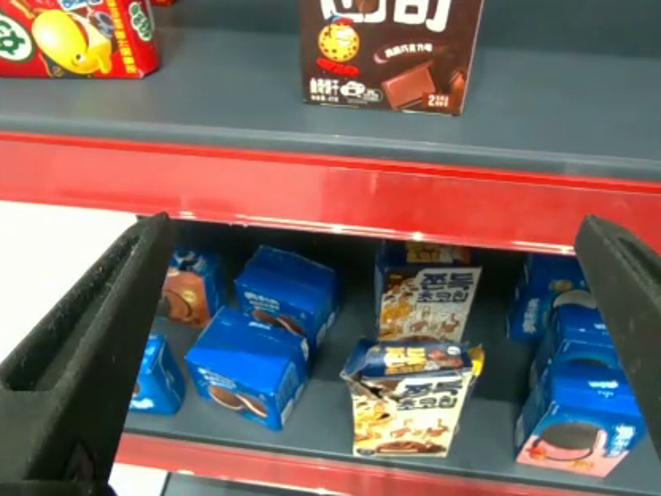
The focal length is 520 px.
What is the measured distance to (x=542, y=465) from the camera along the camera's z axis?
0.53 metres

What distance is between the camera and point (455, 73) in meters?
0.26

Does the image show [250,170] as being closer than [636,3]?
Yes

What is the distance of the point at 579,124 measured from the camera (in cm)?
27.4

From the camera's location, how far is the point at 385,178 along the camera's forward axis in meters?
0.26

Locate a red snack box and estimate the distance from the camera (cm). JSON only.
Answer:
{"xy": [18, 15], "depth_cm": 28.4}

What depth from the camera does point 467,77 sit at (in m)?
0.27

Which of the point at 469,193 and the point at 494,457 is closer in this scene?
the point at 469,193

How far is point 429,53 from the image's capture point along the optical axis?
25.9 cm

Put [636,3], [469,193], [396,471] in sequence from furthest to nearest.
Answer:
1. [396,471]
2. [636,3]
3. [469,193]

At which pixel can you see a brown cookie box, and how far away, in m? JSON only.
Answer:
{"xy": [393, 32], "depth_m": 0.255}

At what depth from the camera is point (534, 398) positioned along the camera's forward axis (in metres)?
0.50

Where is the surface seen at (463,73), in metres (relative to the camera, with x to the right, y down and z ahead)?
(0.067, -0.088, 0.264)

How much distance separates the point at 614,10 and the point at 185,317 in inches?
20.91

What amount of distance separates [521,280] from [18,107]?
1.728 ft

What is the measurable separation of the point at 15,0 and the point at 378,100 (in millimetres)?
200

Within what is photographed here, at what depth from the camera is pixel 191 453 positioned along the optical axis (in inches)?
21.93

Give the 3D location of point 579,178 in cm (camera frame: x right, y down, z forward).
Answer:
(12.1, -3.3, 25.1)

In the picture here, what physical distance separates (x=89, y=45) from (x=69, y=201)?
0.09 metres
